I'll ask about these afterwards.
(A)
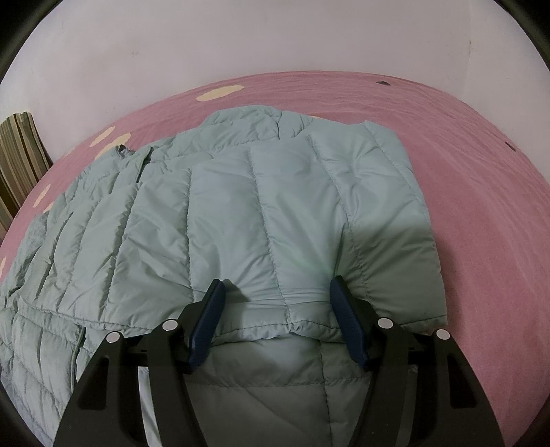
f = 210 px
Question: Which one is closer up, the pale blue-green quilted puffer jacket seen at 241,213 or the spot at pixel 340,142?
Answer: pale blue-green quilted puffer jacket seen at 241,213

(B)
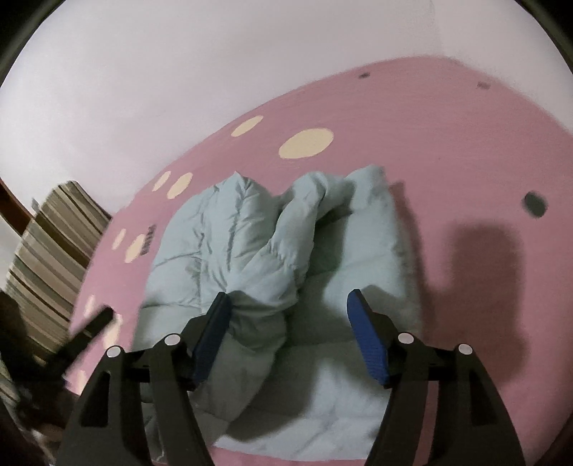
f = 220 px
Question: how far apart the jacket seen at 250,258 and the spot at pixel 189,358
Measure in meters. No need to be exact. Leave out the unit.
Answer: 0.07

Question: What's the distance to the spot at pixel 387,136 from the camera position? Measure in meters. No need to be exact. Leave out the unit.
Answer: 0.30

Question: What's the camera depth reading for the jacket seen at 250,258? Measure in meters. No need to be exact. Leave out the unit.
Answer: 0.13

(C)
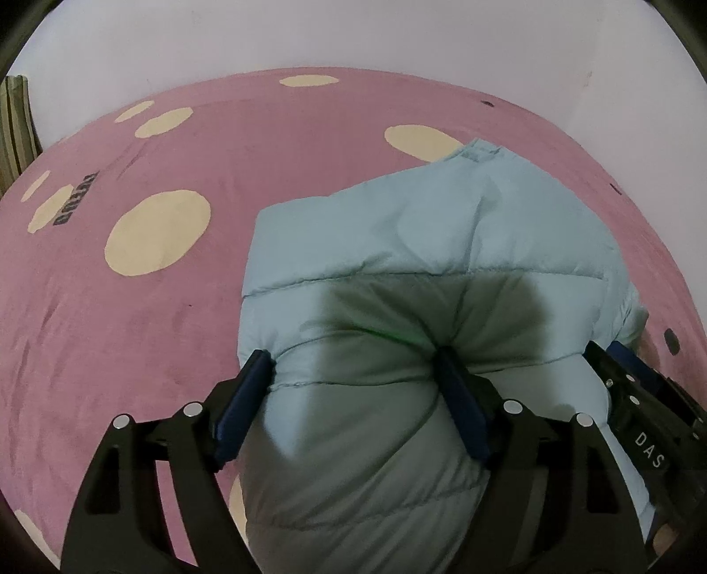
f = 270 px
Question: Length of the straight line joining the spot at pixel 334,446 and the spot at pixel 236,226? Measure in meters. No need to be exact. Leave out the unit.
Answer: 0.15

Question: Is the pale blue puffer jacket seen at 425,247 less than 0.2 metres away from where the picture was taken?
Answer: yep

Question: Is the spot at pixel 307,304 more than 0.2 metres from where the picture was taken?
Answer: nope

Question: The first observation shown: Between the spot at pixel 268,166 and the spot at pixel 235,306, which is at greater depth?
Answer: spot at pixel 268,166

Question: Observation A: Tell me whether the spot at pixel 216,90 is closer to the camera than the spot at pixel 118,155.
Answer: nope

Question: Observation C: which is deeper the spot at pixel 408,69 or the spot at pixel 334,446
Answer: spot at pixel 408,69

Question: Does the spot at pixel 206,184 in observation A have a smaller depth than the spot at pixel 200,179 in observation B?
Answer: yep

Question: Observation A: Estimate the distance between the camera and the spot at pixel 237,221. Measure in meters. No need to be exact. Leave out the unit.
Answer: 0.13

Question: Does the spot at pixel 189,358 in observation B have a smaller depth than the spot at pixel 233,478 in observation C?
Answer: yep

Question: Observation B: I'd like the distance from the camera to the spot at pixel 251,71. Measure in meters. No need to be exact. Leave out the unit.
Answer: 0.57

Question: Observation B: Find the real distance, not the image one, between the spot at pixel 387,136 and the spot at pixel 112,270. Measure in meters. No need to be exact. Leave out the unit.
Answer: 0.82

